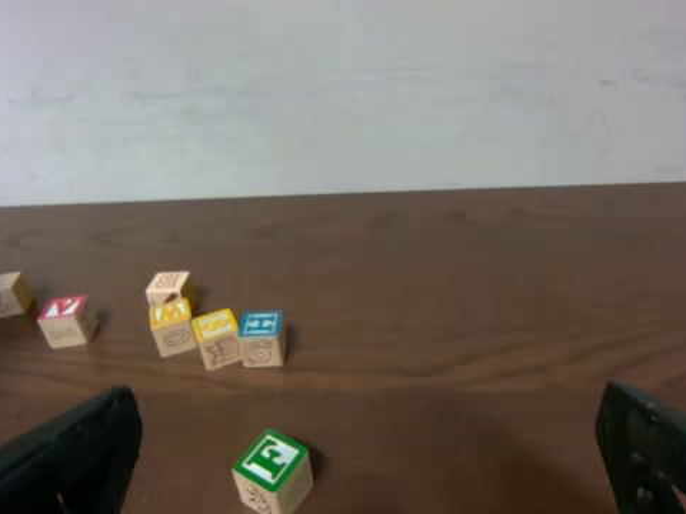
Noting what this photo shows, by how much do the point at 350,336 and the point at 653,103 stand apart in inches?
17.95

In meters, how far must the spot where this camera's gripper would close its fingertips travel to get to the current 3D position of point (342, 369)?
0.250

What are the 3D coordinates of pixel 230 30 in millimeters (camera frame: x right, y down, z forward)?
(-124, -252, 517)

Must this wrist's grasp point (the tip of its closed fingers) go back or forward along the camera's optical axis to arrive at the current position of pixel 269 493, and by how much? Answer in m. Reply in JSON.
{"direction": "forward", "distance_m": 0.139}

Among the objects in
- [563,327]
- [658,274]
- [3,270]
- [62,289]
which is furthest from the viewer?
[3,270]

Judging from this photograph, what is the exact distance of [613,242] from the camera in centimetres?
46.3

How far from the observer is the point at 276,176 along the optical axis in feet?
1.973

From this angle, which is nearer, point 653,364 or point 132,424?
point 132,424

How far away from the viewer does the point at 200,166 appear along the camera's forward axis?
0.602 metres

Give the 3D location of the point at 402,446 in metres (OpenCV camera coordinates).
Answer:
(0.036, 0.115, 0.280)

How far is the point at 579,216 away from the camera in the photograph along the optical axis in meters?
0.513

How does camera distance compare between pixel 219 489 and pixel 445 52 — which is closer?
pixel 219 489

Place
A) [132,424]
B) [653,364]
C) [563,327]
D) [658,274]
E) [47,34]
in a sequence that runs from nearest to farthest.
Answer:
[132,424]
[653,364]
[563,327]
[658,274]
[47,34]

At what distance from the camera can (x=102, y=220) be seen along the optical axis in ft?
1.937

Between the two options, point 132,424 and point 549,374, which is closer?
point 132,424

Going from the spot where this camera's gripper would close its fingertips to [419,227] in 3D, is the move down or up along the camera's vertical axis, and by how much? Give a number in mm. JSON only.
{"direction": "up", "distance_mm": 67}

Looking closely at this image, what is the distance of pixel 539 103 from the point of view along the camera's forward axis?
0.531 meters

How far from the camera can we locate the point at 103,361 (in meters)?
0.367

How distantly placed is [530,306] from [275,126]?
36.4 centimetres

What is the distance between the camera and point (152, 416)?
316 millimetres

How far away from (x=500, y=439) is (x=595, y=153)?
425mm

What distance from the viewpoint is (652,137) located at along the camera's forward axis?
54.2 cm

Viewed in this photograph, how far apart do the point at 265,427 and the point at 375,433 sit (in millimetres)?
71

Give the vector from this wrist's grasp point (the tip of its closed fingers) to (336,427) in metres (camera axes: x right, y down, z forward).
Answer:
(-0.007, 0.074, 0.201)

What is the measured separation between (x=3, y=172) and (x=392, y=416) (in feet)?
2.043

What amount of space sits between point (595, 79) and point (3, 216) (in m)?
0.755

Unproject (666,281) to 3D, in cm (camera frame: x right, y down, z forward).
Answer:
(28.7, 2.2, 39.7)
